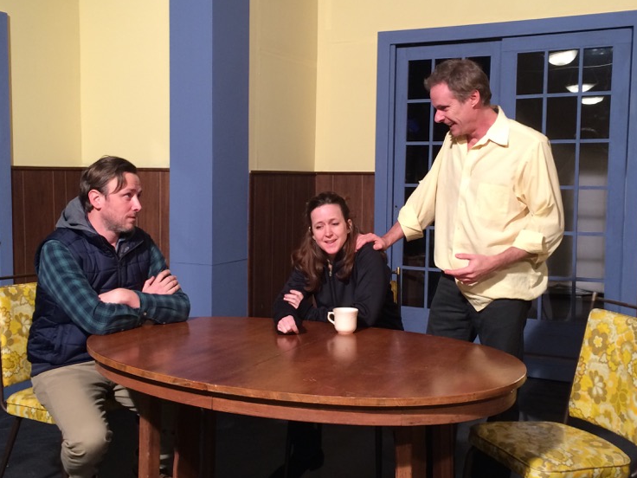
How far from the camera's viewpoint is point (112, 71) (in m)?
4.63

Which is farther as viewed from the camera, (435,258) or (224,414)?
(224,414)

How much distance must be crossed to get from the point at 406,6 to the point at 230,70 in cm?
155

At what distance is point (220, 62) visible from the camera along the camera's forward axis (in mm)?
4083

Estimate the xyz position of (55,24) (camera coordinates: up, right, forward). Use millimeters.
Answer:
(1332, -1634, 4455)

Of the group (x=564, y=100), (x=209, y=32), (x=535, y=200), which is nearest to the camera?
(x=535, y=200)

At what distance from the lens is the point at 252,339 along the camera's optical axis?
93.8 inches

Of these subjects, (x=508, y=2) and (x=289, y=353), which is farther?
(x=508, y=2)

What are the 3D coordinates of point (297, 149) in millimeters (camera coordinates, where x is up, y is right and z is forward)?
(637, -151, 5117)

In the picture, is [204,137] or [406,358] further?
[204,137]

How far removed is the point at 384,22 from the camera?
5.11 m

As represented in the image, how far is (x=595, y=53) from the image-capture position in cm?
459

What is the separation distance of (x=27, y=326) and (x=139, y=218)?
1.82 metres

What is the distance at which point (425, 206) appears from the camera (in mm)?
2954

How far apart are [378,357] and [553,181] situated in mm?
990

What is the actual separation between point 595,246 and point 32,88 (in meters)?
3.68

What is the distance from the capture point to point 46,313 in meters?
2.60

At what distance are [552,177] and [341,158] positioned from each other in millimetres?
2835

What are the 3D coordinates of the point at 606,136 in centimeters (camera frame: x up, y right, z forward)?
(66, 184, 462)

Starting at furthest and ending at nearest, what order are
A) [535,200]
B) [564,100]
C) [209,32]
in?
[564,100] → [209,32] → [535,200]

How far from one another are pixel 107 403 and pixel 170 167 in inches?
70.4

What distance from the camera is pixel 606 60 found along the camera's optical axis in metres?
4.56

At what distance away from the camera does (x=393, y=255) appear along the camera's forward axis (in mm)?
5242
